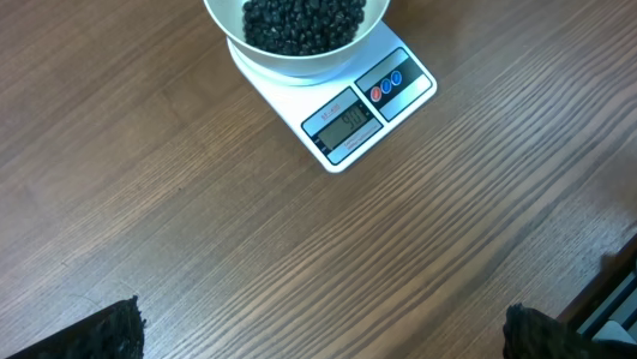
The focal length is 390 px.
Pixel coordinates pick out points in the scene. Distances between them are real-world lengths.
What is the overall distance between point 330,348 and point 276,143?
21.0cm

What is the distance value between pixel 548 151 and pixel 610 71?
129 mm

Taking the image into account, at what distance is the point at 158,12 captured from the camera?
0.442 metres

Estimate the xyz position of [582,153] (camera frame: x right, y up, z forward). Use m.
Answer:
(0.288, 0.029, 0.411)

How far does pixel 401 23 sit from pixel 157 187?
320 millimetres

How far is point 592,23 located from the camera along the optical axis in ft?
1.464

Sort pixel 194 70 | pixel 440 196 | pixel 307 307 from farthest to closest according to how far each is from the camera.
pixel 194 70 → pixel 440 196 → pixel 307 307

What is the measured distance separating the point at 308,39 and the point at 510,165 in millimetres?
247

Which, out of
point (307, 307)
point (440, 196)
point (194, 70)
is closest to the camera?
point (307, 307)

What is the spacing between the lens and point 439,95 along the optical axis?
1.389 ft

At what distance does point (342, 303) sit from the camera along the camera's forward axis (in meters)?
0.375

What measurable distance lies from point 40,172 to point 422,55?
1.381 ft

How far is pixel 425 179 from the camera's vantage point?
402 mm

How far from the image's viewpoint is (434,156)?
0.408 metres

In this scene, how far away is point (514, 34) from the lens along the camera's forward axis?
442mm

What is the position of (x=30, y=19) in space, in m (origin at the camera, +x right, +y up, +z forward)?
(-0.316, 0.175, 0.438)

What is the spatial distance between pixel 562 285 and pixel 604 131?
0.178m

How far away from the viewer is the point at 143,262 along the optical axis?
0.382 m

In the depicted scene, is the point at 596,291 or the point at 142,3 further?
the point at 142,3

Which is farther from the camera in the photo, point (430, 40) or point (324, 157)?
point (430, 40)

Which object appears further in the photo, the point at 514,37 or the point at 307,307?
the point at 514,37

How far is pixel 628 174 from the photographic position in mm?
407

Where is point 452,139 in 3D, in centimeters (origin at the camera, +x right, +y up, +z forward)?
(14.4, 4.2, 41.2)
